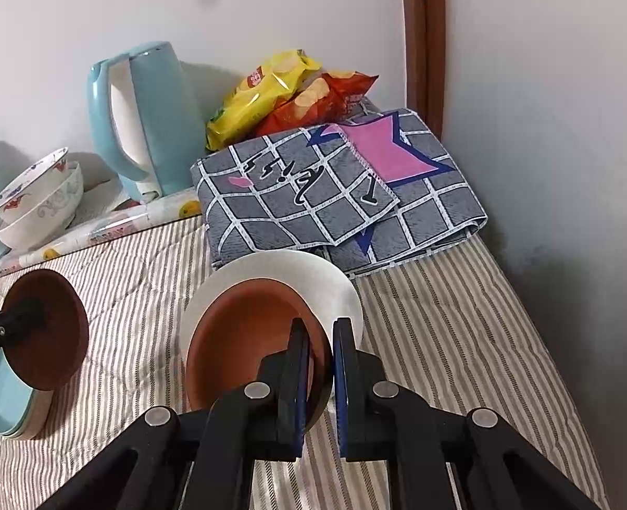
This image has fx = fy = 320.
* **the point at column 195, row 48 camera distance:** 39.7 cm
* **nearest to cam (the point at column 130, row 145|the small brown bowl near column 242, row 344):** the small brown bowl near column 242, row 344
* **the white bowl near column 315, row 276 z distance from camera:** 23.1 cm
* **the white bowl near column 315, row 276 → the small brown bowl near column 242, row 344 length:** 11.4 cm
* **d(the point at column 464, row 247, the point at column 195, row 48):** 46.9 cm
